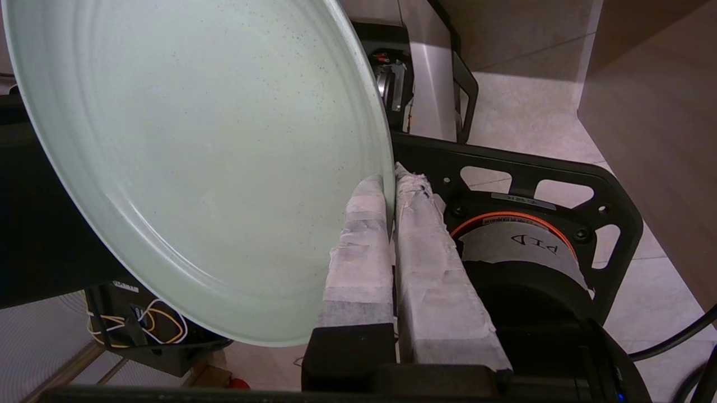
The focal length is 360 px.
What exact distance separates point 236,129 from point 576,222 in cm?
21.8

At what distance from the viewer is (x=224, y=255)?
0.693 feet

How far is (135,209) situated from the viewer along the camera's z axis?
21.2cm

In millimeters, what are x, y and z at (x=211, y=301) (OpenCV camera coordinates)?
(-87, 57, 211)

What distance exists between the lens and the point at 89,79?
181 millimetres

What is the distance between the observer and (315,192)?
16.7 centimetres

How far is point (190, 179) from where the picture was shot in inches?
7.84

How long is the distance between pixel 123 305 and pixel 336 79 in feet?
1.41

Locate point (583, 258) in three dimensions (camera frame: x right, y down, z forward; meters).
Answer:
(0.153, 0.038, 0.245)

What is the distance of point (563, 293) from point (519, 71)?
80.9cm

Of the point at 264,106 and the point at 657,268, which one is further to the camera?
the point at 657,268

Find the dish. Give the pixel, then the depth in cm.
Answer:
(196, 162), 19.1 cm

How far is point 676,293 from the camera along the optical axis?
1.00 meters

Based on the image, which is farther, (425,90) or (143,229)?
(425,90)

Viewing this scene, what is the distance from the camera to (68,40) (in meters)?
0.17

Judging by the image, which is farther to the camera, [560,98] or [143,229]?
[560,98]

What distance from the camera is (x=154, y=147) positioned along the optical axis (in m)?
0.20

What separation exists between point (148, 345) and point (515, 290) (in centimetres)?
44.6
